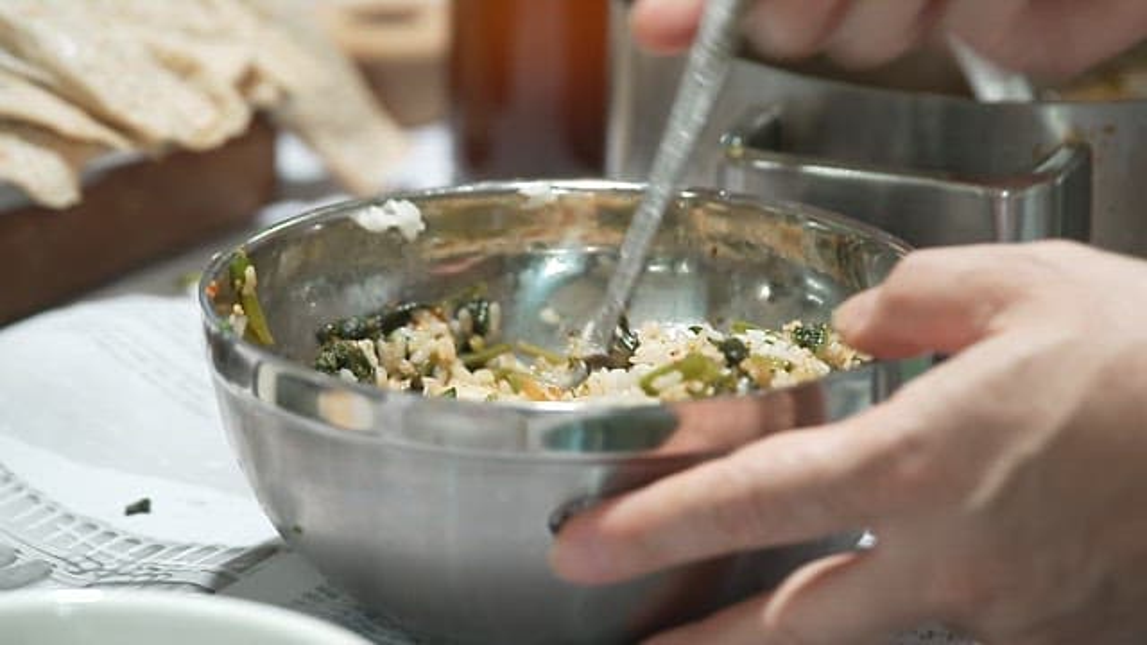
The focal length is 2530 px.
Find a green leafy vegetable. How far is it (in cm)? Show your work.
Location: (250, 298)
Endpoints: (235, 251), (264, 344)
Span in the image = √((264 − 235)² + (344 − 251)²) = 97 px
Actual span ≈ 2.2 cm
Depth = focal length × actual span ÷ span in the image = 2530 × 2.2 ÷ 97 = 57.4 cm
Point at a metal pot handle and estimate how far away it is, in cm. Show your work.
Location: (913, 189)
Endpoints: (723, 163), (1088, 214)
Span in the image = √((1088 − 723)² + (214 − 163)²) = 369 px
Actual span ≈ 9.4 cm
Depth = focal length × actual span ÷ span in the image = 2530 × 9.4 ÷ 369 = 64.4 cm
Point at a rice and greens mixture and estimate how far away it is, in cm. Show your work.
Location: (534, 371)
Endpoints: (233, 328), (862, 361)
Span in the image = √((862 − 233)² + (361 − 328)²) = 630 px
Actual span ≈ 14.7 cm
Depth = focal length × actual span ÷ span in the image = 2530 × 14.7 ÷ 630 = 59.0 cm
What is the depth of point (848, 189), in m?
0.649
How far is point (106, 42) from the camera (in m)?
0.795
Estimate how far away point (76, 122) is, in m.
0.750
